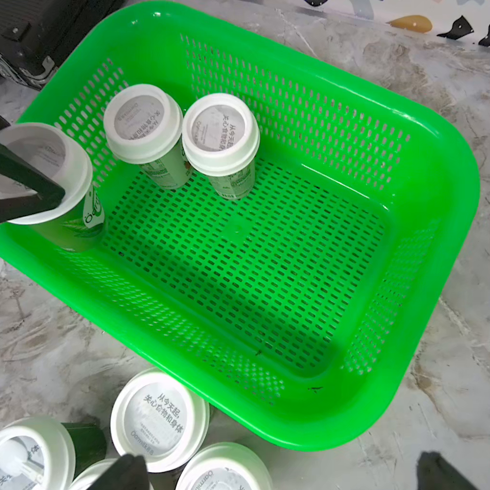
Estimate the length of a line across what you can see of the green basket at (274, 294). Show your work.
Actual size ≈ 27.0 cm
Opposite edges: (158, 366), (299, 53)
Apparent size = √((299 - 158)² + (366 - 53)²) = 343 px
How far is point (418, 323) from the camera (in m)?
0.221
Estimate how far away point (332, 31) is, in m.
0.411
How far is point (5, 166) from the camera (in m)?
0.162
